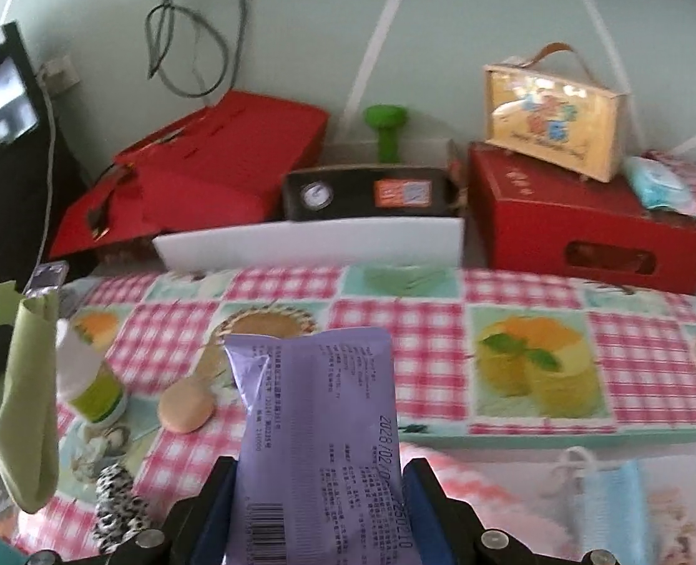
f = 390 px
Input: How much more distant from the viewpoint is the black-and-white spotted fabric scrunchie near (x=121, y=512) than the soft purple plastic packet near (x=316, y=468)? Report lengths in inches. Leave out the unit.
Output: 3.3
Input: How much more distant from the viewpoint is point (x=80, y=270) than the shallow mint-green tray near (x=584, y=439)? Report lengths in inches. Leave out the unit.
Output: 17.9
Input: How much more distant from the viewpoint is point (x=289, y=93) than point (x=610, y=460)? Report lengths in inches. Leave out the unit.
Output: 16.8
